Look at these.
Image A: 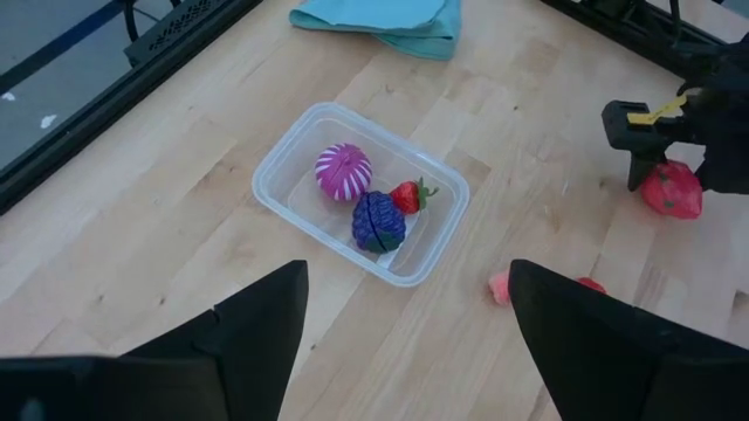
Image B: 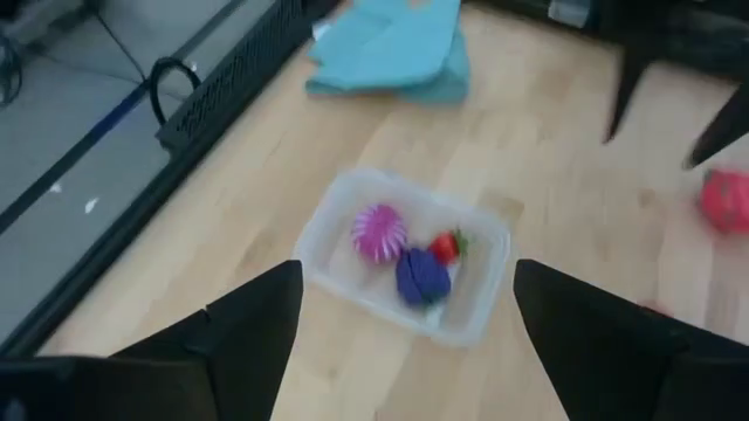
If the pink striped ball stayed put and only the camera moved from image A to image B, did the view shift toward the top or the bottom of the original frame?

the top

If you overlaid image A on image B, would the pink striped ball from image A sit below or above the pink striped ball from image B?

above

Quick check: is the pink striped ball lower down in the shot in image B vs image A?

yes

